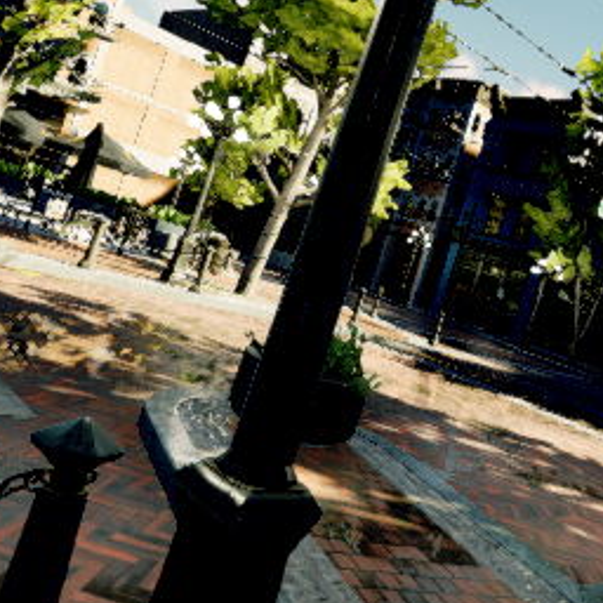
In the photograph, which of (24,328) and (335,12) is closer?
(24,328)

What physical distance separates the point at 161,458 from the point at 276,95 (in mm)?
11983

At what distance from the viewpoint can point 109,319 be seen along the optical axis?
9972 mm

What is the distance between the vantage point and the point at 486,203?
3474 centimetres

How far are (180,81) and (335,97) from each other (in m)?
24.4

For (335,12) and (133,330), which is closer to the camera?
(133,330)

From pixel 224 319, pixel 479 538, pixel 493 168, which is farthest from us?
pixel 493 168

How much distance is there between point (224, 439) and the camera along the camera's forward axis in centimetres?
558

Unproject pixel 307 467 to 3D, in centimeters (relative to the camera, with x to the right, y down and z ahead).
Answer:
(9, 113, 551)

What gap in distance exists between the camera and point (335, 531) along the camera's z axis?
174 inches

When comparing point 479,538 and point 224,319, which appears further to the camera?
point 224,319

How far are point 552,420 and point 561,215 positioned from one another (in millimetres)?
15058

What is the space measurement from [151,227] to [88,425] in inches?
648

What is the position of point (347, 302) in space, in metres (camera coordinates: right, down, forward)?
(1.78, -0.04, 26.72)

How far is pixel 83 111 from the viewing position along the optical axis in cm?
3337

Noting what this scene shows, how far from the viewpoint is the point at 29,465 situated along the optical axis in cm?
465

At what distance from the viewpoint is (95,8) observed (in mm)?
32854

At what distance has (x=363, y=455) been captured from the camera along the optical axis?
612 centimetres

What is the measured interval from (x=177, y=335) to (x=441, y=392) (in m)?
4.16

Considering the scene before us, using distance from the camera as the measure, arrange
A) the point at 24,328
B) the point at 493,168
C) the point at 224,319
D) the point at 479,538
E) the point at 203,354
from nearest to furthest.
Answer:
the point at 479,538 < the point at 24,328 < the point at 203,354 < the point at 224,319 < the point at 493,168

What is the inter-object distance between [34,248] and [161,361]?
6.76 meters

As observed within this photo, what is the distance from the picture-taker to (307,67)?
48.7ft

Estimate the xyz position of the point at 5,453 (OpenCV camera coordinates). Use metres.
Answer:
(-1.57, 0.81, 4.73)
